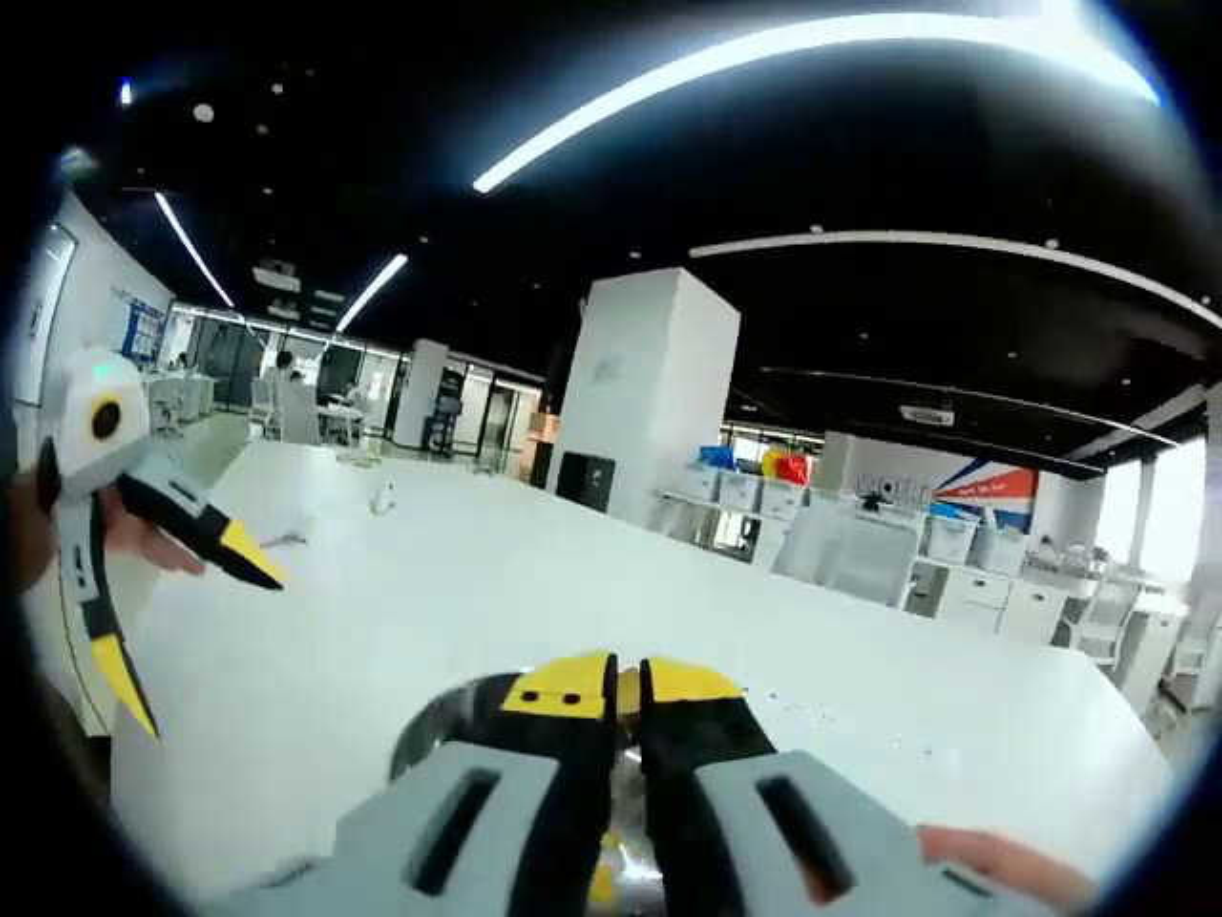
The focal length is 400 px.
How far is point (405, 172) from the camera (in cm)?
214.0
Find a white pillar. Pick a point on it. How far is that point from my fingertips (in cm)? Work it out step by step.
Where the fingertips would meet: pixel (663, 625), depth ≈ 12.8 cm
White pillar: pixel (646, 392), depth ≈ 295.9 cm
Forward = object depth - fingertip depth = 295.9 - 12.8 = 283.1 cm
Right of the fingertips ≈ 11.2 cm
Down from the fingertips ≈ -56.1 cm
Total distance = √(forward² + right² + down²) = √(283.1² + 11.2² + (-56.1)²) = 288.8 cm
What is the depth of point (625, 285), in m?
3.27
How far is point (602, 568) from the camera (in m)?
0.76
